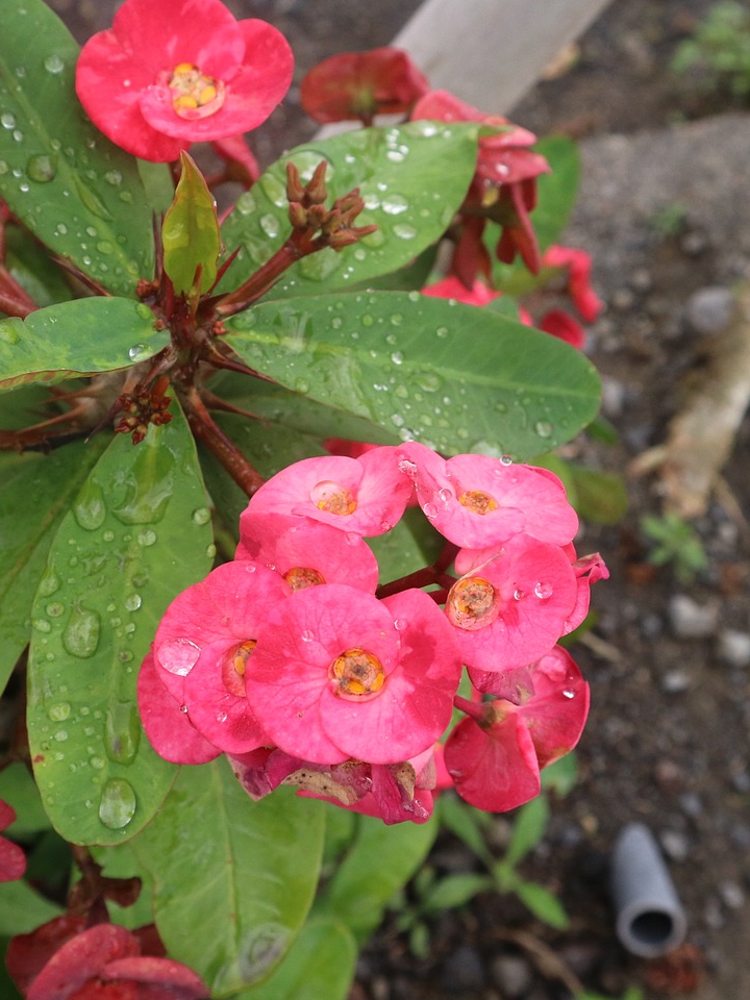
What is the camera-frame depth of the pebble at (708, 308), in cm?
64.0
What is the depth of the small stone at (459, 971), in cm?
45.6
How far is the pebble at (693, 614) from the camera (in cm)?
56.0
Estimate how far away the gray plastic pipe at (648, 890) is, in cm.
46.0
